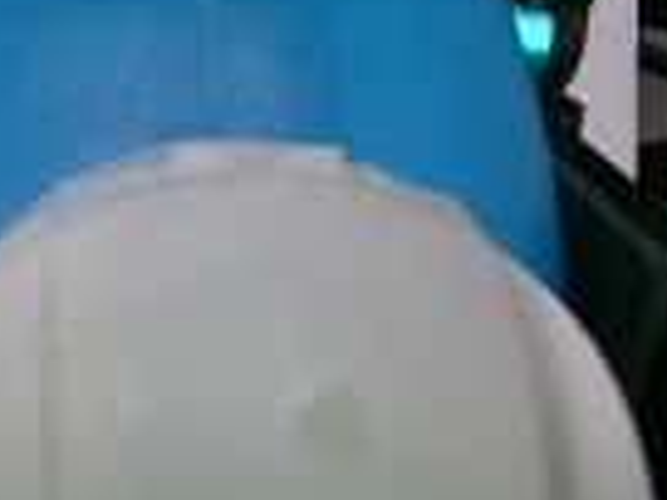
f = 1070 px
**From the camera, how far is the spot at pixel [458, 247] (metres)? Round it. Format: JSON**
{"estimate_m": 0.07}

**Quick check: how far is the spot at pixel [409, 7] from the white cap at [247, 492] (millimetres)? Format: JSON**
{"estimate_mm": 42}

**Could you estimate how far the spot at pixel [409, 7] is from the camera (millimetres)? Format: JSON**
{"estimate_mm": 83}

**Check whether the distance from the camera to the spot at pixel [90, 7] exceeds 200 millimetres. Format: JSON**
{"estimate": false}

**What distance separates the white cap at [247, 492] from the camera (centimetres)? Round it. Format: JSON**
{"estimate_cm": 6}

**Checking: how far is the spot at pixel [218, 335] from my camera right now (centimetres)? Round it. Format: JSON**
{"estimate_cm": 6}

